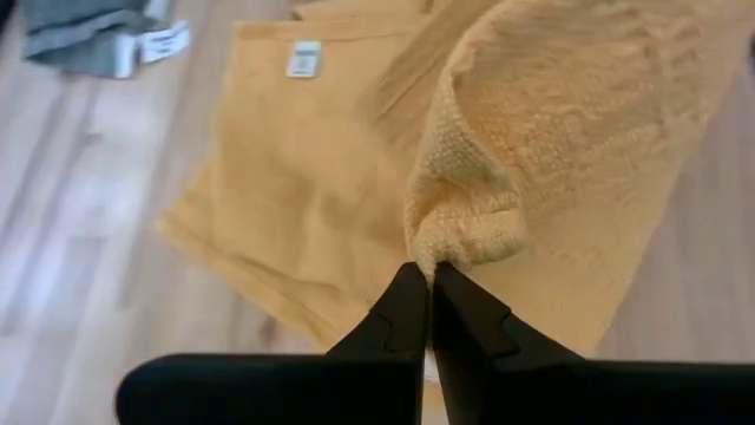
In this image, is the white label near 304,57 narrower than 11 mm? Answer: No.
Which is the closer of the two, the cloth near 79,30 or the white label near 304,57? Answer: The white label.
